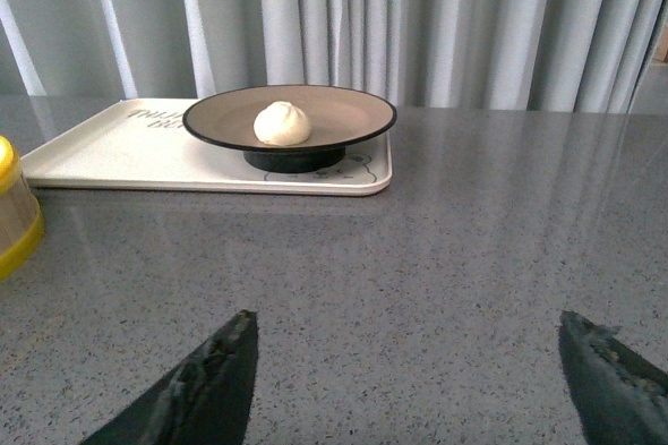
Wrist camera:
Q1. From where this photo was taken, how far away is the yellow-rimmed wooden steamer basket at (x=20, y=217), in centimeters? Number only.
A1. 32.8

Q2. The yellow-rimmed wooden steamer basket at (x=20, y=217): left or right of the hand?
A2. left

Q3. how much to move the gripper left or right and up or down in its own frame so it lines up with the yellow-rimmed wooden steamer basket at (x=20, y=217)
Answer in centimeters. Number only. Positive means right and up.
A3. [-26.0, -9.2]

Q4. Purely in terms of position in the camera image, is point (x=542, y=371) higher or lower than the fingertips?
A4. lower

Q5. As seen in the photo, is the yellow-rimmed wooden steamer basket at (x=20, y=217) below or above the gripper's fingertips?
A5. above

